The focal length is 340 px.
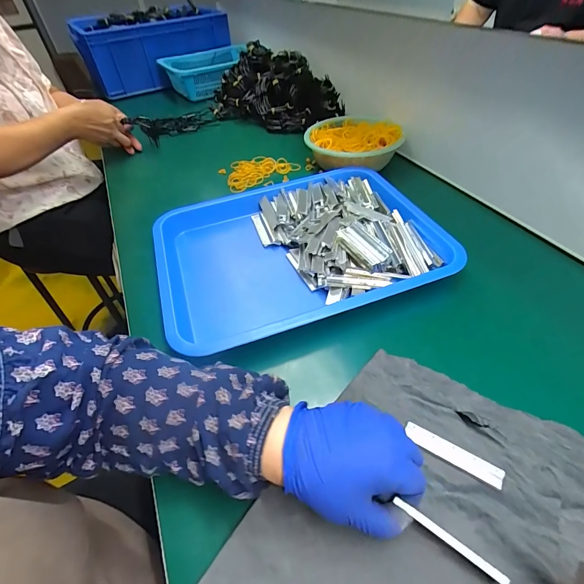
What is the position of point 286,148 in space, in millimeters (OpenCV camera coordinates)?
(-13, -357, 833)

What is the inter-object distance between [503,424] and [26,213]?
960mm

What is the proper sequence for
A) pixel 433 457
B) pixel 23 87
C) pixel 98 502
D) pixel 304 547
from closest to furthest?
pixel 304 547, pixel 433 457, pixel 98 502, pixel 23 87

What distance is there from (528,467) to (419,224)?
0.319 m

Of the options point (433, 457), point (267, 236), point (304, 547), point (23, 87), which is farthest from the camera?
point (23, 87)

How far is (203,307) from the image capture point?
42.9 centimetres

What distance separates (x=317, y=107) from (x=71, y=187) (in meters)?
0.638

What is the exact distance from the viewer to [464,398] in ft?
1.098

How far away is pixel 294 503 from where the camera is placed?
0.278 m

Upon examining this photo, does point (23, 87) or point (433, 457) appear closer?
point (433, 457)

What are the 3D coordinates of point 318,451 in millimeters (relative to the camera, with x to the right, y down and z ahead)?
(18, 110, 232)

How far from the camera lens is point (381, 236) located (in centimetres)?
45.8

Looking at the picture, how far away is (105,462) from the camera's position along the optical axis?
0.977 ft

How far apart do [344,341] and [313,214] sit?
0.212m

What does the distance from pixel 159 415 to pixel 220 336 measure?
0.395 ft

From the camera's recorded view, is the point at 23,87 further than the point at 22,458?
Yes

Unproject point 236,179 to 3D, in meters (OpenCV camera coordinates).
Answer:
(-0.111, -0.226, 0.676)

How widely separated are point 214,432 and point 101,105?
2.716ft

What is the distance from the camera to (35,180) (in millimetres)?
749

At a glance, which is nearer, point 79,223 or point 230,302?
point 230,302

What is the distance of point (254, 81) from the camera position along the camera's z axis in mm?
861

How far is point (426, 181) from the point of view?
2.105ft

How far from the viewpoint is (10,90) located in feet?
2.325
